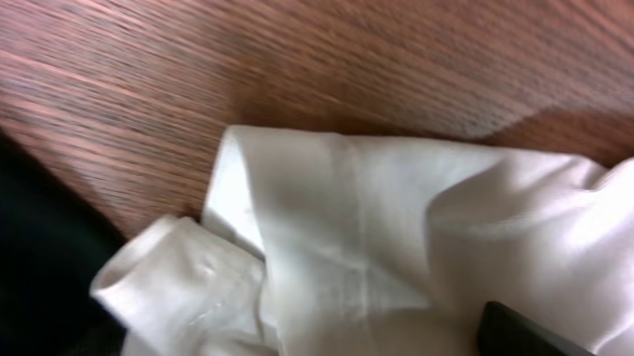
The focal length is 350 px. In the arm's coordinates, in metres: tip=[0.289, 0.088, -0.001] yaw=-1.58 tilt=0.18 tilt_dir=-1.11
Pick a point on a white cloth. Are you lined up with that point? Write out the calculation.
White cloth: at (404, 230)
Spot straight below the gripper: (309, 318)
Error right in the image ≈ 0.025 m
Error up in the image ≈ 0.024 m
Image right, in the arm's axes = (cos(yaw), sin(yaw)) = (cos(-1.58), sin(-1.58)) = (-0.009, -1.000)
Image up, in the arm's axes = (-sin(yaw), cos(yaw)) = (1.000, -0.009)
Move = error right × image right + error up × image up = 0.025 × (-0.009, -1.000) + 0.024 × (1.000, -0.009) = (0.024, -0.025) m
New position = tip + move = (0.289, 0.088) + (0.024, -0.025) = (0.313, 0.063) m
Length of the move = √(0.024² + (-0.025)²) = 0.035 m
Lined up (within 0.02 m)? 0.035 ≥ 0.02, so no
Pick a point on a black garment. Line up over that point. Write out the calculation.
Black garment: at (43, 241)
Spot straight below the gripper: (309, 318)
Error right in the image ≈ -0.062 m
Error up in the image ≈ 0.025 m
Image right, in the arm's axes = (cos(yaw), sin(yaw)) = (cos(-1.58), sin(-1.58)) = (-0.009, -1.000)
Image up, in the arm's axes = (-sin(yaw), cos(yaw)) = (1.000, -0.009)
Move = error right × image right + error up × image up = -0.062 × (-0.009, -1.000) + 0.025 × (1.000, -0.009) = (0.026, 0.062) m
New position = tip + move = (0.289, 0.088) + (0.026, 0.062) = (0.315, 0.150) m
Length of the move = √(0.026² + 0.062²) = 0.067 m
Lined up before moving (within 0.02 m)? 0.067 ≥ 0.02, so no
